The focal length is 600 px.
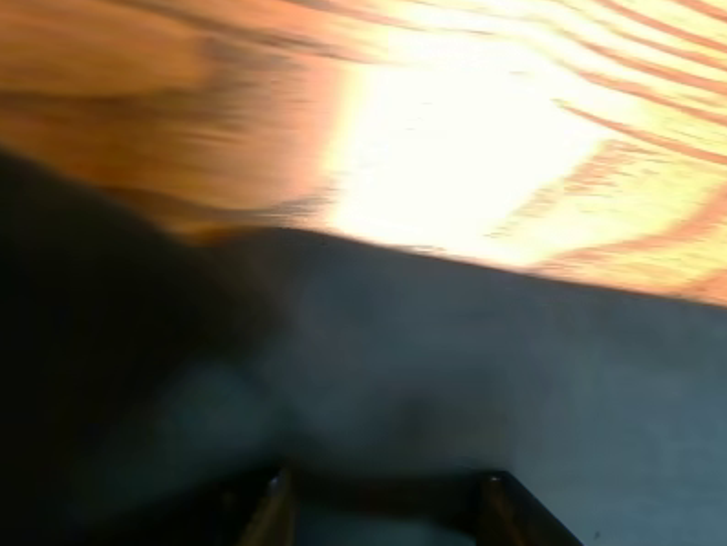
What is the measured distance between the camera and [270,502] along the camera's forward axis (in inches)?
3.31

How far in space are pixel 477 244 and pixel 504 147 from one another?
1.7cm

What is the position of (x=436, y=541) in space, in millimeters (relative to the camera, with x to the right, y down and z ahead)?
(14, 50, 108)

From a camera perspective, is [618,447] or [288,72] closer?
[288,72]

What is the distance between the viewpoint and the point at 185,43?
0.088 metres

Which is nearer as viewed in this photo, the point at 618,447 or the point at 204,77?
the point at 204,77

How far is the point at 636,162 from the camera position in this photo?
0.104m

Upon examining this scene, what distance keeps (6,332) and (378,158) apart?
0.062m

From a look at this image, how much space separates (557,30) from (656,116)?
0.024 metres

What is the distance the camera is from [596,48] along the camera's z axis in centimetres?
9.9

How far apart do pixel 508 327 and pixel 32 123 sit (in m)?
0.081

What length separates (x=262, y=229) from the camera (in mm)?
94

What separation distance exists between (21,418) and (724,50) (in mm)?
133

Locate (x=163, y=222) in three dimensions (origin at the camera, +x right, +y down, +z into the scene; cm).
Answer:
(-3.0, -0.8, 9.2)

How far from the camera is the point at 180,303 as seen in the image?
0.308ft

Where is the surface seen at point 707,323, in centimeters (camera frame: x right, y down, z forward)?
(6.6, 1.0, 11.1)

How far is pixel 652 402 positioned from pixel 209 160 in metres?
0.092

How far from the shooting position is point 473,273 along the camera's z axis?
101 mm

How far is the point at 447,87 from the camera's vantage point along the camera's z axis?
9.6 centimetres

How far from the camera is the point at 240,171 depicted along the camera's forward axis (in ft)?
0.303
